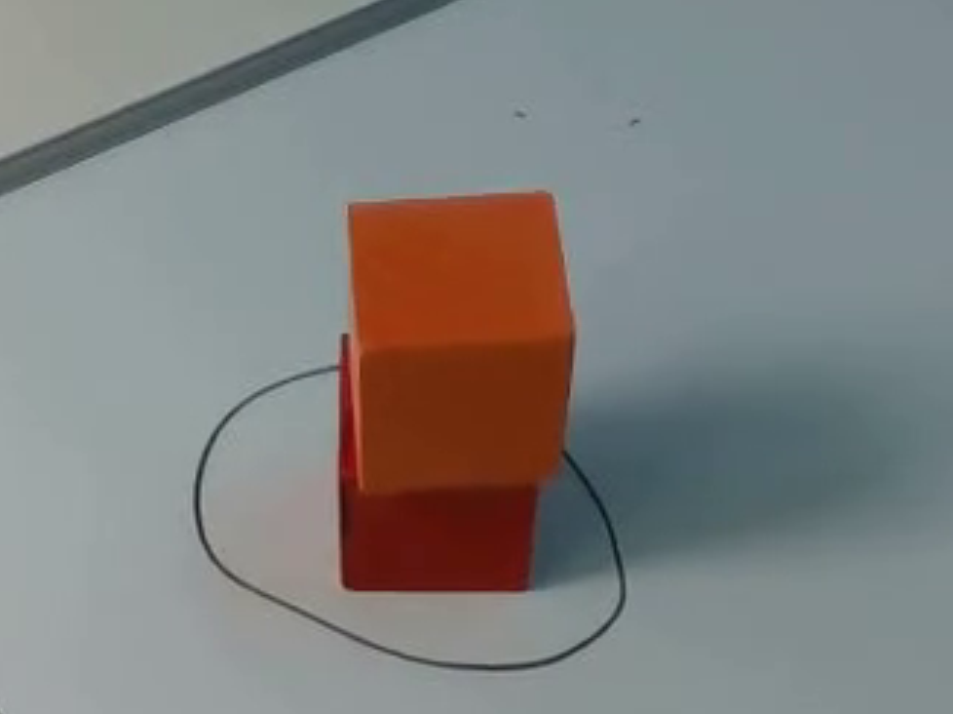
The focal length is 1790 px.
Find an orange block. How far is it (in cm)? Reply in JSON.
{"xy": [466, 323], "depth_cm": 40.2}
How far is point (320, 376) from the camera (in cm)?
53.4
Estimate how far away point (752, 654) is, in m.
0.461
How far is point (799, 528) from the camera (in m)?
0.486
